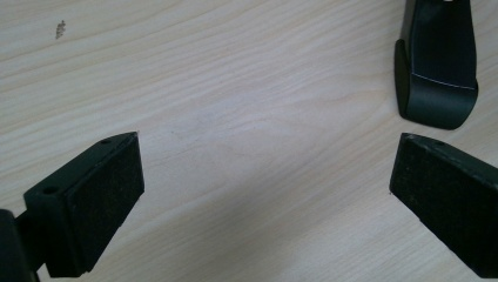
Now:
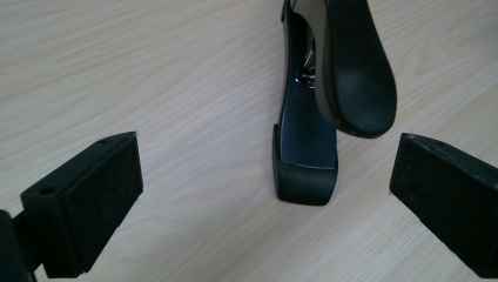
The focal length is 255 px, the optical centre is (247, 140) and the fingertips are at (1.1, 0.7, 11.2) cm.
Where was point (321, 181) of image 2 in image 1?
[456, 102]
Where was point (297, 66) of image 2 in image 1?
out of view
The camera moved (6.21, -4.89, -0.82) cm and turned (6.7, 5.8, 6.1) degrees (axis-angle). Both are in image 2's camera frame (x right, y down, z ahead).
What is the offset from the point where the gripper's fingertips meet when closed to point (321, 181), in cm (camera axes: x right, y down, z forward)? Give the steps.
Match in image 1: (456, 102)
Lens distortion: small
With the camera's turn undone = (456, 102) rotated by (-6.7, -5.8, -6.1) degrees = (410, 115)
Shift in x = 410 - 321 = 89 px
Pixels from centre = 410 - 247 = 163 px
Depth = (focal length · move right - pixels from centre · move ahead) / shift = (255 · 6.21 - 163 · (-0.82)) / 89 = (1583.55 - (-133.66)) / 89 = 1717.21 / 89 = 19.3 cm
Right of the camera = (x - centre x) · depth / focal length = (321 - 247) · 19.3 / 255 = 5.6 cm
Down from the camera = (y - centre y) · depth / focal length = (181 - 140) · 19.3 / 255 = 3.1 cm
Offset = (right, down, depth) - fingertips = (5.6, 3.1, 19.3) - (1.1, 0.7, 11.2) = (4.5, 2.4, 8.1) cm
Between the fingers? no
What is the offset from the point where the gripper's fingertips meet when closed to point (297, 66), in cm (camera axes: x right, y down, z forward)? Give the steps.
Match in image 1: out of view, so can't triangulate
Depth ≈ 22.6 cm
Right of the camera = (x - centre x) · depth / focal length = (297 - 247) · 22.6 / 255 = 4.4 cm
Down from the camera = (y - centre y) · depth / focal length = (66 - 140) · 22.6 / 255 = -6.6 cm
Offset = (right, down, depth) - fingertips = (4.4, -6.6, 22.6) - (1.1, 0.7, 11.2) = (3.3, -7.3, 11.4) cm
Between the fingers? no
